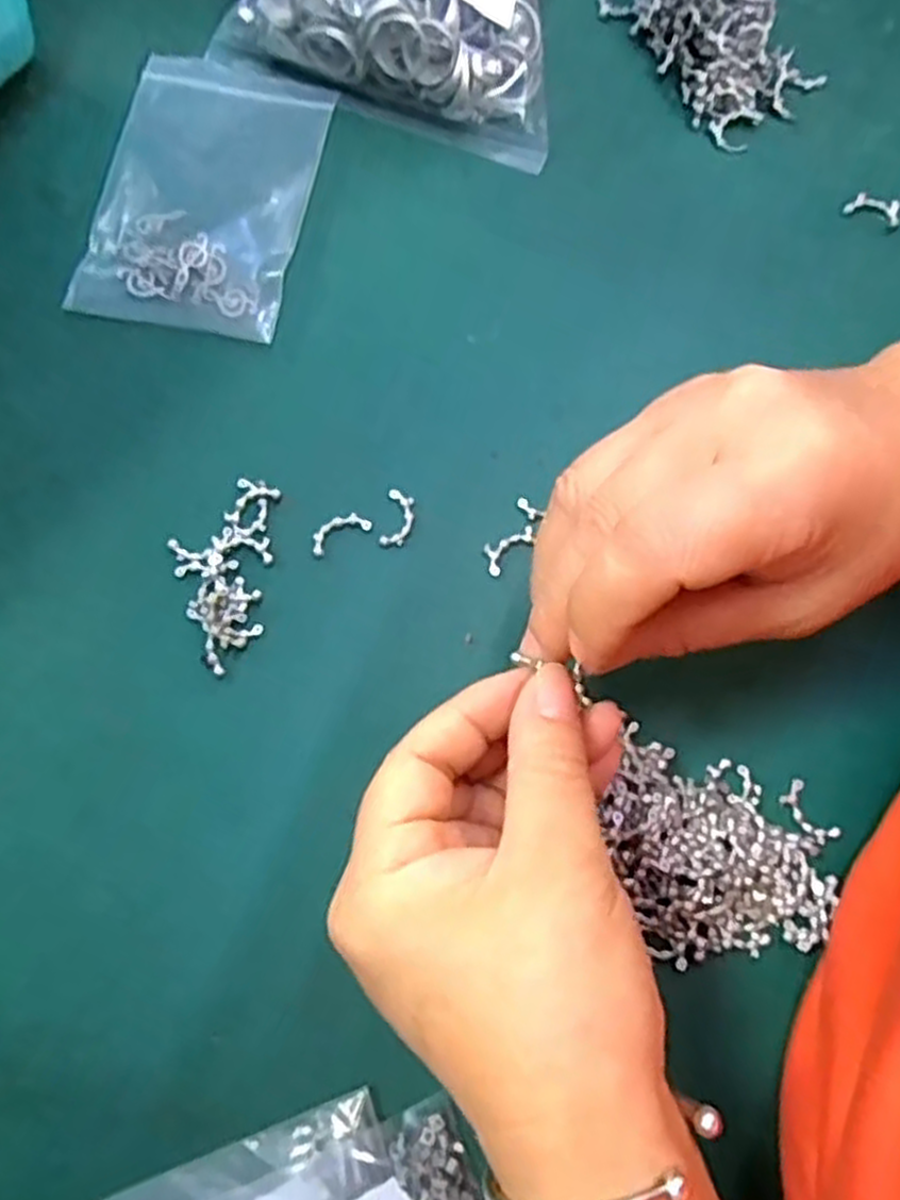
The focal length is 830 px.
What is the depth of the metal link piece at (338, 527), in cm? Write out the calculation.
Opposite edges: (312, 551), (371, 520)
Physical size ≈ 2.4 cm
Size in the image = √((371 − 312)² + (551 − 520)²) = 67 px
Distance from the camera = focal length × physical size / size in the image = 830 × 2.4 / 67 = 29.7 cm
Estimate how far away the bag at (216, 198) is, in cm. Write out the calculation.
Opposite edges: (236, 65), (166, 327)
Physical size ≈ 10.7 cm
Size in the image = √((236 − 166)² + (327 − 65)²) = 271 px
Distance from the camera = focal length × physical size / size in the image = 830 × 10.7 / 271 = 32.8 cm
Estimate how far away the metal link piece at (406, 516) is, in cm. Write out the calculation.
Opposite edges: (399, 490), (387, 548)
Physical size ≈ 2.1 cm
Size in the image = √((399 − 387)² + (548 − 490)²) = 59 px
Distance from the camera = focal length × physical size / size in the image = 830 × 2.1 / 59 = 29.5 cm
